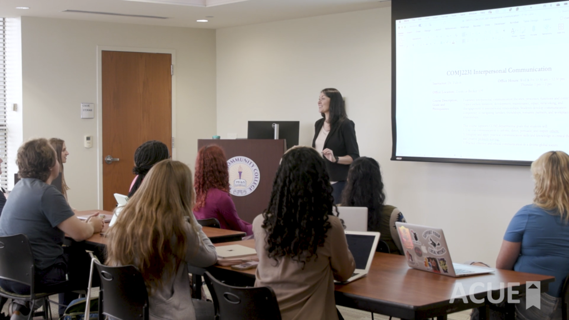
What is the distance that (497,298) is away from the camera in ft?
6.95

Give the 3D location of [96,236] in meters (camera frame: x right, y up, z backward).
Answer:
(-1.16, -0.48, -3.20)

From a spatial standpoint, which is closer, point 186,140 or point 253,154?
point 253,154

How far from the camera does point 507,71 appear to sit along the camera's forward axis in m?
4.35

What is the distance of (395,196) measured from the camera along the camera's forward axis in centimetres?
534

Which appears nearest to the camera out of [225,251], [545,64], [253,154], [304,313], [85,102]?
[304,313]

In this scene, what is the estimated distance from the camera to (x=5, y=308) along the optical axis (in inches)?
163

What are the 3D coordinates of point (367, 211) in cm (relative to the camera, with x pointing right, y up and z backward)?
(45, -28, -278)

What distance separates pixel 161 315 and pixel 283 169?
888mm

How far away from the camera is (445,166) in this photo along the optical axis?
4.94 metres

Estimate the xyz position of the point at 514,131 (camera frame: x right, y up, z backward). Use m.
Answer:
(1.93, 0.24, -4.33)

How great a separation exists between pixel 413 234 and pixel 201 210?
5.62ft

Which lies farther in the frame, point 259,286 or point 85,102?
point 85,102

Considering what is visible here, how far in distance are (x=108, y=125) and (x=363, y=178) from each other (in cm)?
439

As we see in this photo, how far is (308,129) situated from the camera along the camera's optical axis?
605 centimetres

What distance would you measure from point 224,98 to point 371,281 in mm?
5116

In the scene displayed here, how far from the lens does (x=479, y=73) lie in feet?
14.8

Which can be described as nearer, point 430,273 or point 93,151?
point 430,273

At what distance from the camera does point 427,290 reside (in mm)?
2053

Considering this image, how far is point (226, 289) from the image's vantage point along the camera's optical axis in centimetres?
204

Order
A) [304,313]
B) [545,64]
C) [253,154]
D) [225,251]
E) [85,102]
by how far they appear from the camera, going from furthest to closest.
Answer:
1. [85,102]
2. [253,154]
3. [545,64]
4. [225,251]
5. [304,313]

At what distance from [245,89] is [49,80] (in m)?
2.35

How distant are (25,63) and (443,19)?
4.65m
